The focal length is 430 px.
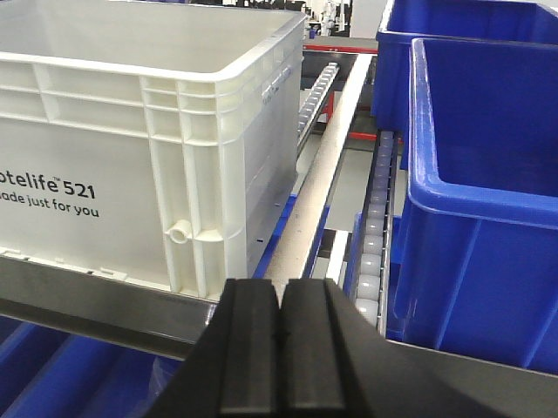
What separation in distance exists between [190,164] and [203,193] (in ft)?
0.098

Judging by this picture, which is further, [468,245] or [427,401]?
[468,245]

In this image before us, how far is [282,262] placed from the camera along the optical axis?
0.422 meters

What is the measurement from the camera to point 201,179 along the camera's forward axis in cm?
33.8

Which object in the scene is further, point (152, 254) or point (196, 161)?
point (152, 254)

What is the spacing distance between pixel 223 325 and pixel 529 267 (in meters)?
0.278

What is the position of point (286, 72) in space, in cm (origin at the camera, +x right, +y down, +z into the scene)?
(0.9, -12.8, 45.6)

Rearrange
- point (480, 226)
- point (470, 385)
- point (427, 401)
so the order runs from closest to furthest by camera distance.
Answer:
point (427, 401) < point (480, 226) < point (470, 385)

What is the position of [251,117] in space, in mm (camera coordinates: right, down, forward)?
(-22, -64, 359)

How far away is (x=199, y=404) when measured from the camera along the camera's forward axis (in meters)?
0.068

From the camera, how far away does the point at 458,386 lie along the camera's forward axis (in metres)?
0.361

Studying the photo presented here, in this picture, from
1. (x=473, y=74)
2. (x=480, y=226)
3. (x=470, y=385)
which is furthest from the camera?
(x=473, y=74)

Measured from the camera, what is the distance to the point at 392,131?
2.504 feet

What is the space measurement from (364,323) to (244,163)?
29.0cm

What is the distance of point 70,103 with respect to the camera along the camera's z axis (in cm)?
33.3

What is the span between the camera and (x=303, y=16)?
0.504 metres

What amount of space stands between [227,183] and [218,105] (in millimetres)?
65

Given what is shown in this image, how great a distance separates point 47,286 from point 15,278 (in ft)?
0.132

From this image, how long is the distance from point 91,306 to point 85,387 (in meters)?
0.456

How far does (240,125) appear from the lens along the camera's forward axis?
0.330 meters

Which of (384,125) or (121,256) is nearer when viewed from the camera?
(121,256)

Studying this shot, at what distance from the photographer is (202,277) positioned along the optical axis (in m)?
0.380

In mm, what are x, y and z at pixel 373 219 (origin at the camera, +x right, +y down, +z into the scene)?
(120, 31, 545)
